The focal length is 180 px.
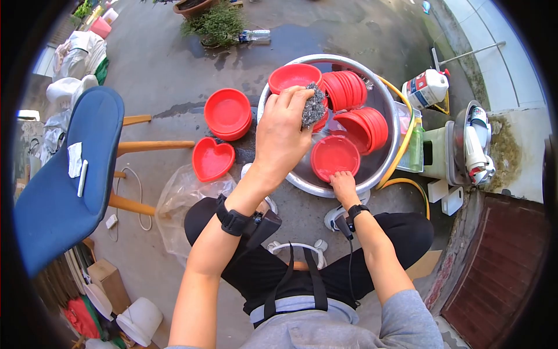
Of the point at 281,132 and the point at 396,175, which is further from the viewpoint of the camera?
the point at 396,175

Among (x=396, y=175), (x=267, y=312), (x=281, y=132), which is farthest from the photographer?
(x=396, y=175)

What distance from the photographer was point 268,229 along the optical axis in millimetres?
270

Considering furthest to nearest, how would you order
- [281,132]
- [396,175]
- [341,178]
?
[396,175]
[341,178]
[281,132]

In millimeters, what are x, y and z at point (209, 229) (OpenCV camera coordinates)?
(-114, 76, 250)

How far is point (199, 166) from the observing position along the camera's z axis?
0.684 meters

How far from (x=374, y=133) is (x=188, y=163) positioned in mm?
775

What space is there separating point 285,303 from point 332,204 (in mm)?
499

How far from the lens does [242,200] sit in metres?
0.239

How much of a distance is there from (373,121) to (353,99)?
4.22 inches

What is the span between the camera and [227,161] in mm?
695

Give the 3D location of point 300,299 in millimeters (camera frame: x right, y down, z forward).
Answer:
(42, 292, 368)

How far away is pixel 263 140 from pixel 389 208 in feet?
2.568

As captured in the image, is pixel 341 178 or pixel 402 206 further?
pixel 402 206

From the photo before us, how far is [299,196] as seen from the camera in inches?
29.87

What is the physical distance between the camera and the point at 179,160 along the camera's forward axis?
731 mm

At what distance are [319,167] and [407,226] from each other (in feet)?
1.205

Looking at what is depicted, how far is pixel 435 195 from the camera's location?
69.9 centimetres

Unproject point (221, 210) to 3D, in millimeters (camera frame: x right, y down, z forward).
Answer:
(-93, 46, 253)

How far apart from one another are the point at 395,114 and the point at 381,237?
0.515 meters

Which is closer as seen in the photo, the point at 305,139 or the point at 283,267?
the point at 305,139

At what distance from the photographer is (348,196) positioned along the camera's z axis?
499 mm

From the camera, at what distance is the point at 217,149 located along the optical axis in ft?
2.260
